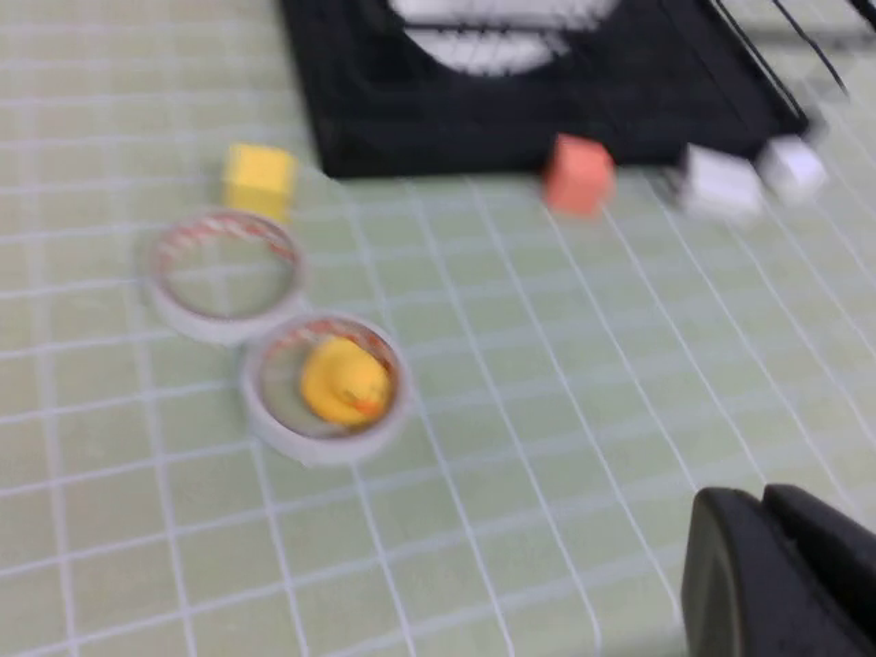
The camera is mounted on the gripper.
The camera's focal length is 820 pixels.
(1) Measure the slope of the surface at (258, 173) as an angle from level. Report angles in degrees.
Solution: 7
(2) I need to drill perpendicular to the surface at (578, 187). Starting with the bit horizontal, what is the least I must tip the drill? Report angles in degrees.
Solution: 2
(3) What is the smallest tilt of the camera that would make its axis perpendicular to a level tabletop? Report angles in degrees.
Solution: 39
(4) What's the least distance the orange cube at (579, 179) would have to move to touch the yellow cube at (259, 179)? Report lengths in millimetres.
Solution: 177
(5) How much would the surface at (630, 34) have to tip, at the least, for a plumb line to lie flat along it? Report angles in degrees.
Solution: 89
